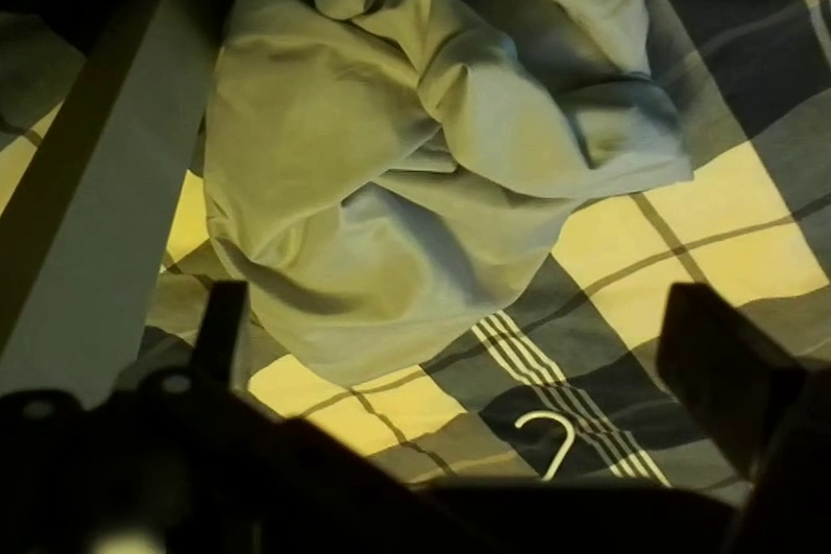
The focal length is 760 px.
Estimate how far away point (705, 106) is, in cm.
48.8
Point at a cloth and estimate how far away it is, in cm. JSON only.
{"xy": [438, 105], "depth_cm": 39.3}
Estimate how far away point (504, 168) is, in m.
0.397
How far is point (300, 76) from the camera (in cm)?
43.4
